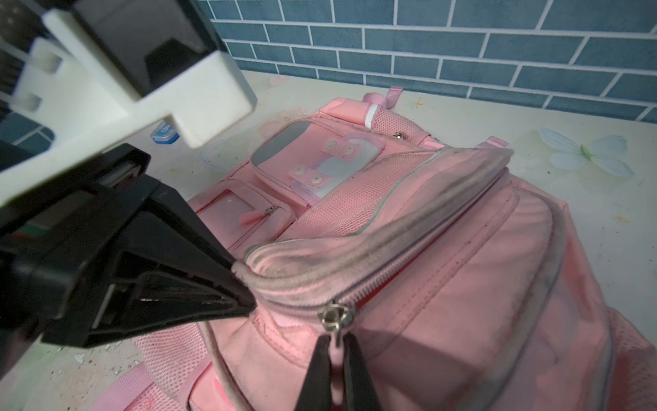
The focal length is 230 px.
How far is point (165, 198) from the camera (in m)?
0.100
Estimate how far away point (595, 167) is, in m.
0.313
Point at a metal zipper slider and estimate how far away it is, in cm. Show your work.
Pixel: (336, 315)
Endpoints: (317, 313), (345, 328)
Span in pixels = sqrt((345 - 317)^2 + (328 - 313)^2) = 32 px
Physical span: about 1.2 cm
Depth = focal length * physical span / span in pixels = 230 * 1.2 / 32 = 8.6 cm
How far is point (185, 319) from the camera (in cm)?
11.8
